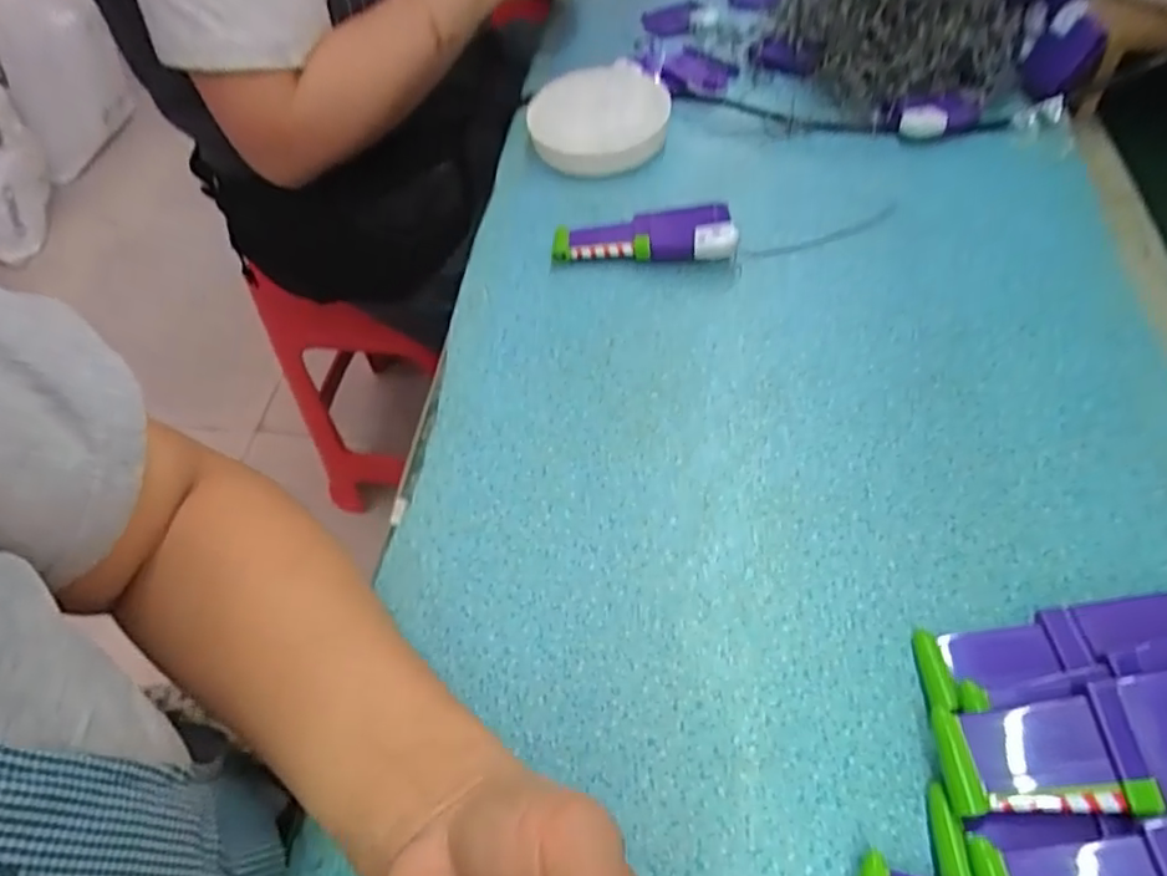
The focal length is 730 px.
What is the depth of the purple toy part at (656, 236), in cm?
48.3
